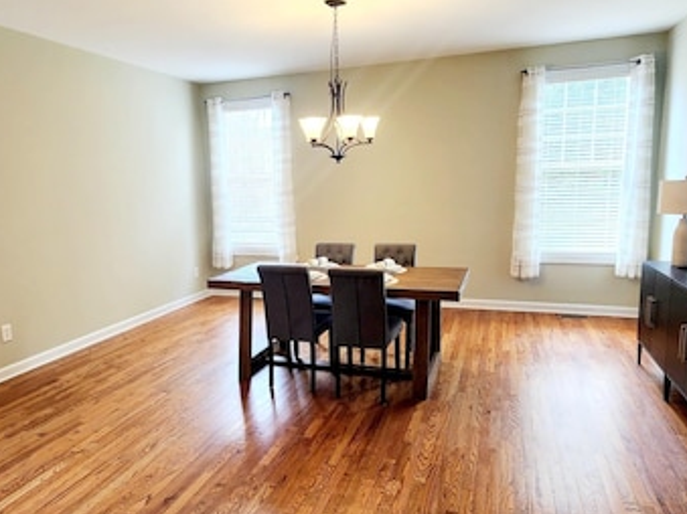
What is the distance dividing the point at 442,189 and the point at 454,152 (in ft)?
1.30

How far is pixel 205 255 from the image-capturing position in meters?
6.79

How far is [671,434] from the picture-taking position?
313cm

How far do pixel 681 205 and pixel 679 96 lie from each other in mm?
1525

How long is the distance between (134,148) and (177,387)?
278 centimetres

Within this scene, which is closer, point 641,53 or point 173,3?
point 173,3

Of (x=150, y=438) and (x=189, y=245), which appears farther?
(x=189, y=245)

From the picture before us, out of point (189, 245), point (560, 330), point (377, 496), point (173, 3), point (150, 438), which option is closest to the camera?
point (377, 496)

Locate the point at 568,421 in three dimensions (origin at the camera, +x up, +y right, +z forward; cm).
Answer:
(-98, 131, 327)

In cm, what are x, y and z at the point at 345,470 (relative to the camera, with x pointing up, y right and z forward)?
(-109, -1, 269)

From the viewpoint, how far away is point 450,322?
5.46 meters

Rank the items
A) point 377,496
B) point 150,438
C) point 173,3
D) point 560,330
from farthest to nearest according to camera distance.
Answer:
point 560,330, point 173,3, point 150,438, point 377,496

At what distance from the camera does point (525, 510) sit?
2.39 meters

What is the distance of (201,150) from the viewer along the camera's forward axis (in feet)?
21.6

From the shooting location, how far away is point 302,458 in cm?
280

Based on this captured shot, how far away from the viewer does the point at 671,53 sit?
496cm

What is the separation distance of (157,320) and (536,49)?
4.73 m

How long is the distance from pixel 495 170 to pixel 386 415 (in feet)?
10.7

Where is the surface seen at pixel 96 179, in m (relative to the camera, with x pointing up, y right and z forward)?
(0.73, -2.34, 4.80)

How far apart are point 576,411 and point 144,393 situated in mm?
2826

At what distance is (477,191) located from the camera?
5753 millimetres

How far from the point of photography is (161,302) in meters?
5.86

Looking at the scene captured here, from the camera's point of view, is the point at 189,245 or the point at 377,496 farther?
the point at 189,245
